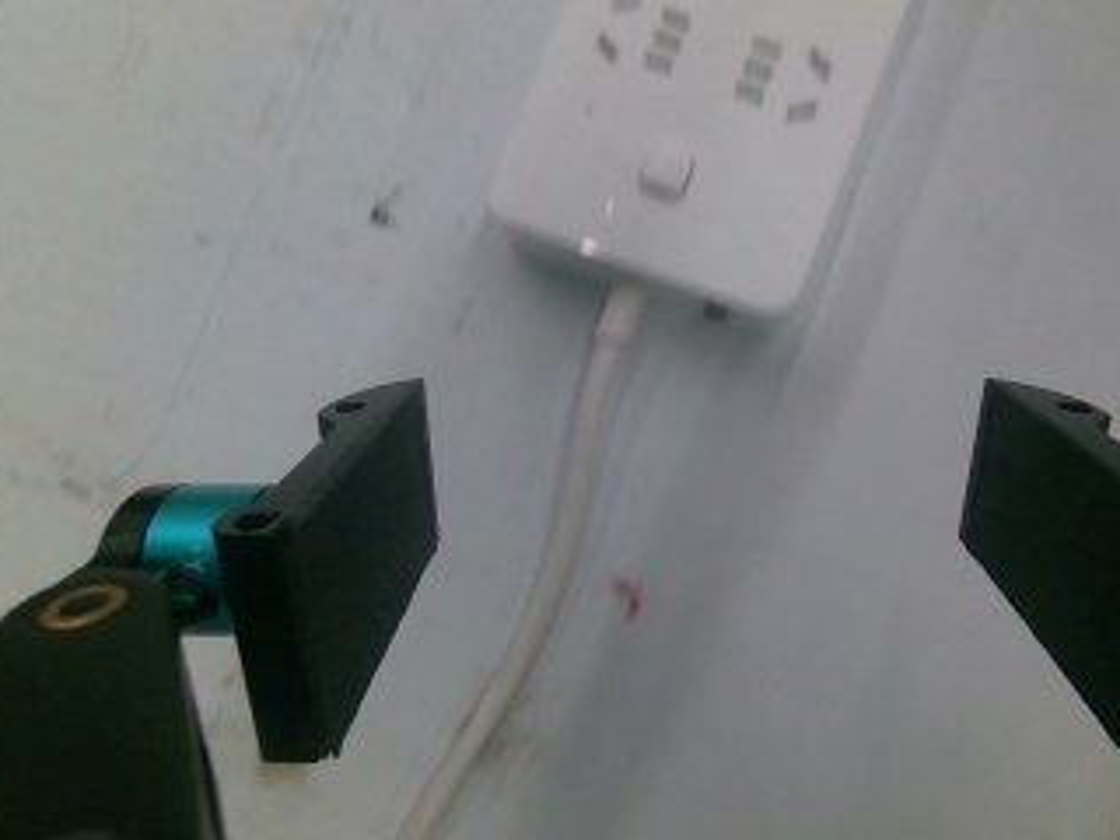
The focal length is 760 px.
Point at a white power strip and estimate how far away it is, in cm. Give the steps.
Position in the image: (701, 96)
Opposite edges: (540, 67), (847, 164)
Span in pixels = √((847 - 540)² + (164 - 67)²) = 322 px
Physical span ≈ 8.4 cm
Distance from the camera = focal length · physical span / span in pixels = 760 · 8.4 / 322 = 19.8 cm
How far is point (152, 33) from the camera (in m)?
0.24
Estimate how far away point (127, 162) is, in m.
0.24
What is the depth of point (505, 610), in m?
0.22
